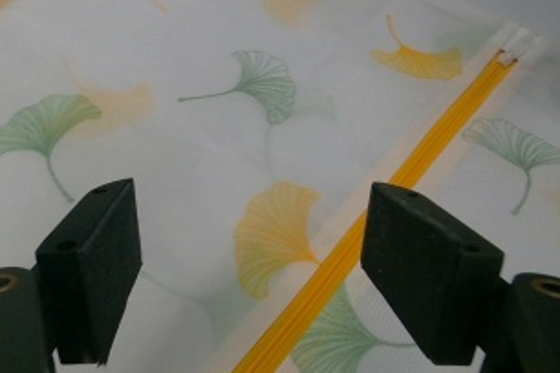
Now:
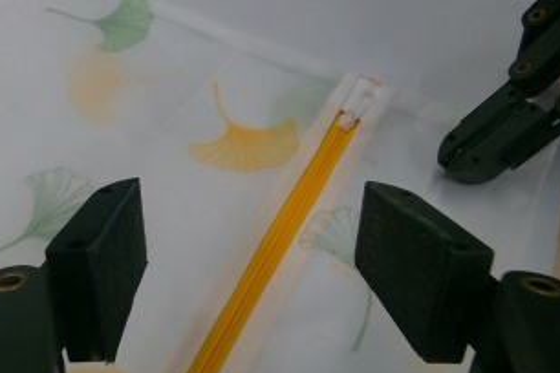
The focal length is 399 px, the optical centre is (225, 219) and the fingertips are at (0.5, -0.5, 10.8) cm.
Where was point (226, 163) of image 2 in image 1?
[401, 68]
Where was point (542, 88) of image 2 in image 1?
out of view
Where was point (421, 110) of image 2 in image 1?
out of view
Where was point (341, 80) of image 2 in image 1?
[502, 27]
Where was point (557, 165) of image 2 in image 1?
out of view
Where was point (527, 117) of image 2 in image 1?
out of view
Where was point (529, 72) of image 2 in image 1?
out of view
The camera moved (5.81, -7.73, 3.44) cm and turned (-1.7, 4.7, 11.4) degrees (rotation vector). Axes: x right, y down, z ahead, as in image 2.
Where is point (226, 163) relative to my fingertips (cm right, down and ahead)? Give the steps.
Match in image 1: (401, 68)
Lens distortion: small
With the camera's turn undone = (401, 68) rotated by (1.7, -4.7, -11.4) degrees = (332, 31)
Shift in y = 31 − 163 = -132 px
Pixels from centre = 31 − 219 = -188 px
Depth = (focal length × move down − pixels from centre × move ahead) ÷ shift = (399 × (-7.73) − (-188) × 3.44) ÷ (-132) = (-3084.27 − (-646.72)) ÷ (-132) = -2437.55 ÷ (-132) = 18.5 cm
Right of the camera = (x − centre x) × depth ÷ focal length = (226 − 225) × 18.5 ÷ 399 = 0.0 cm
Down from the camera = (y − centre y) × depth ÷ focal length = (163 − 219) × 18.5 ÷ 399 = -2.6 cm
Offset = (right, down, depth) − fingertips = (0.0, -2.6, 18.5) − (0.5, -0.5, 10.8) = (-0.5, -2.1, 7.7) cm
Would closing now pinch that exact spot? no
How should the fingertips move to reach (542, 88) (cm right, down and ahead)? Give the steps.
Match in image 1: out of view, so can't triangulate
Depth ≈ 16.4 cm
Right of the camera ≈ 13.2 cm
Down from the camera ≈ -5.5 cm
Offset = (right, down, depth) − fingertips = (13.2, -5.5, 16.4) − (0.5, -0.5, 10.8) = (12.7, -5.0, 5.6) cm
Would closing now pinch that exact spot? no
